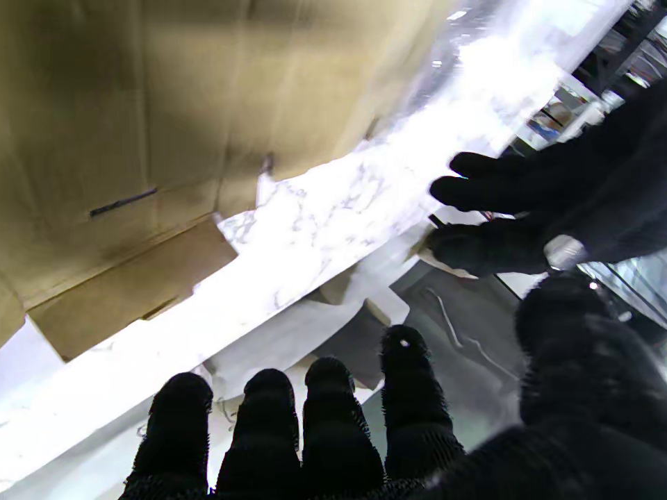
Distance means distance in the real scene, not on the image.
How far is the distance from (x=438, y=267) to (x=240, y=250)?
37.31 inches

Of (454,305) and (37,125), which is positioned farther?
(454,305)

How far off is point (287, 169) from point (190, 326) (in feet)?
0.560

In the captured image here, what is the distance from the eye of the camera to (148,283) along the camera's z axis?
18.6cm

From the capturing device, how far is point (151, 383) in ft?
1.179

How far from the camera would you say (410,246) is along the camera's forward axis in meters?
1.133

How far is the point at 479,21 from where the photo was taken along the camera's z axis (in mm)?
280

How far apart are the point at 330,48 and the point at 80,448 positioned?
0.585 metres

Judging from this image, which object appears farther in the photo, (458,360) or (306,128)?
(458,360)

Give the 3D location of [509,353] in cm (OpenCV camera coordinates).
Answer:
(47.6, 28.1, 102.1)

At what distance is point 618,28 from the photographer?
688mm

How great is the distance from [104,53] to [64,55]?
1.1cm

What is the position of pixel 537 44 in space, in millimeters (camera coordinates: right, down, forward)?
(228, -229, 424)

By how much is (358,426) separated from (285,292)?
13.82 inches

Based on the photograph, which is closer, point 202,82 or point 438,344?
point 202,82

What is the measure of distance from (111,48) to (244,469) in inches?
4.84

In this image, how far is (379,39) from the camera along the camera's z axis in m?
0.208

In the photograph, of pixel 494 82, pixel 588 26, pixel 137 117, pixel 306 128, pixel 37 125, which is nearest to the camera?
pixel 37 125

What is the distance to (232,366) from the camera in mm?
688

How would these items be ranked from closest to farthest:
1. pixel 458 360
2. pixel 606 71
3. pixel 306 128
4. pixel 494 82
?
pixel 306 128 → pixel 494 82 → pixel 606 71 → pixel 458 360

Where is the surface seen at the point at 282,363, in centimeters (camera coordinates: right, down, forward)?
(-9.8, 21.9, 73.1)

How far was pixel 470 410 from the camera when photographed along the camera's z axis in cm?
83.9

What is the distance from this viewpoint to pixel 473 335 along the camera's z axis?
1014 millimetres
